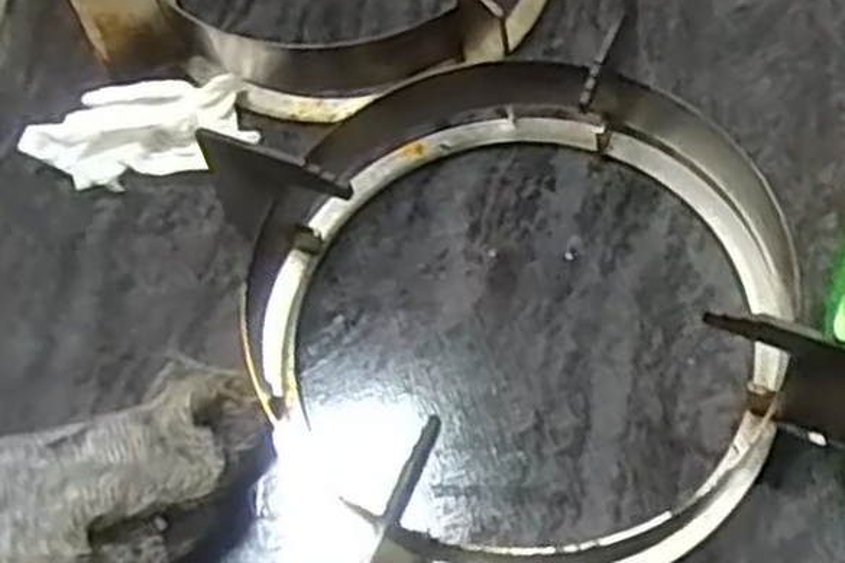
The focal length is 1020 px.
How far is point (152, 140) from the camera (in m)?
0.44
